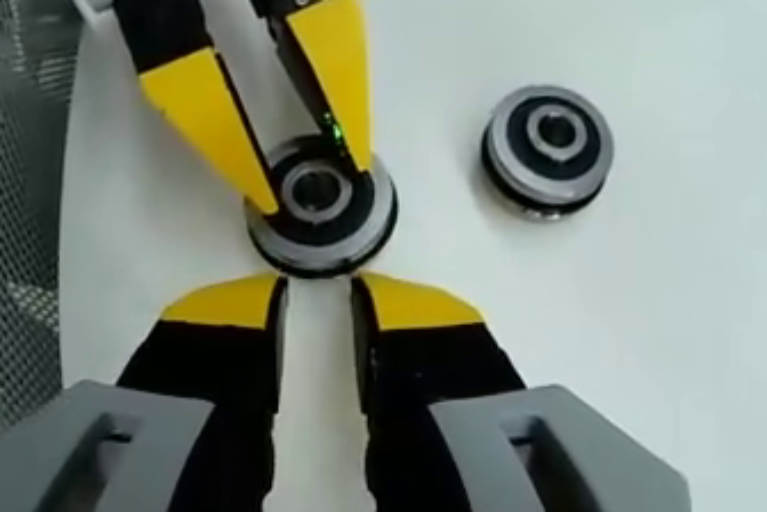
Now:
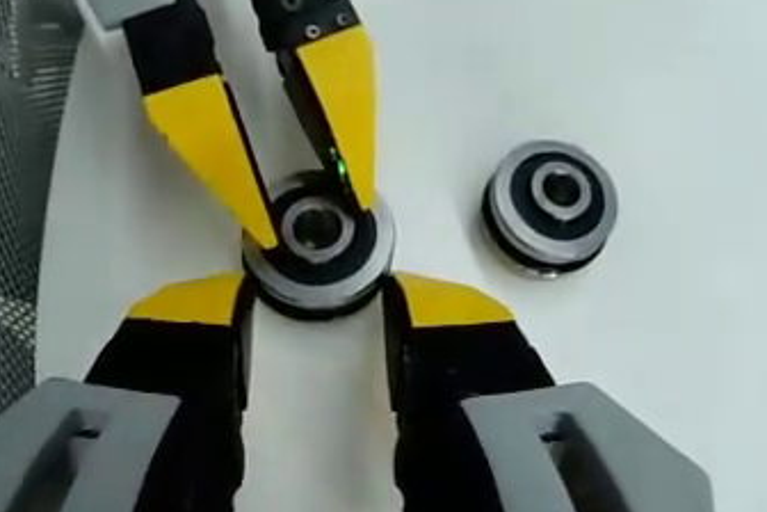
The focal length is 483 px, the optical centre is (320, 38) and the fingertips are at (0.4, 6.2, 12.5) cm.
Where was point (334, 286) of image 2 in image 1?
[335, 246]
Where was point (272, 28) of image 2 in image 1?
out of view
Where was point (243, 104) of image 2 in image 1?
[236, 74]
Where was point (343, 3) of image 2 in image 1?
out of view
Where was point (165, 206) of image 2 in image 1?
[170, 183]
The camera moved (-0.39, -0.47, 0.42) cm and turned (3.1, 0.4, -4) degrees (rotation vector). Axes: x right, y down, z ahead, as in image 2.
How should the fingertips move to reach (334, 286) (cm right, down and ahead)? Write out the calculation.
Match in image 1: (335, 246)
Lens distortion: too large to triangulate
Depth ≈ 11.2 cm
Right of the camera ≈ 0.4 cm
Down from the camera ≈ 6.3 cm
Offset = (right, down, depth) − fingertips = (0.4, 6.3, 11.2) − (0.4, 6.2, 12.5) = (0.0, 0.1, -1.3) cm
Is that point where the fingertips would close? yes
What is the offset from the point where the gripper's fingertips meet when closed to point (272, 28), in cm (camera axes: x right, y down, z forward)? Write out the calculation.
Match in image 1: out of view, so can't triangulate
Depth ≈ 13.1 cm
Right of the camera = (x − centre x) × depth ÷ focal length = (272 − 320) × 13.1 ÷ 483 = -1.3 cm
Down from the camera = (y − centre y) × depth ÷ focal length = (28 − 38) × 13.1 ÷ 483 = -0.3 cm
Offset = (right, down, depth) − fingertips = (-1.3, -0.3, 13.1) − (0.4, 6.2, 12.5) = (-1.7, -6.5, 0.6) cm
Is that point where the fingertips would close? no
